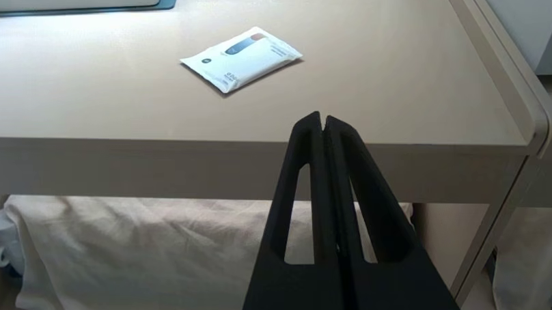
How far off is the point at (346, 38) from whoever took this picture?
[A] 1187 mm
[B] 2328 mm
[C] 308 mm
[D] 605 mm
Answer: [D]
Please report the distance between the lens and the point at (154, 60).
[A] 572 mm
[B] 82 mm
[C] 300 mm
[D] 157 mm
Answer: [A]
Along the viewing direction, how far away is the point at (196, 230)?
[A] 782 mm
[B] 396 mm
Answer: [A]
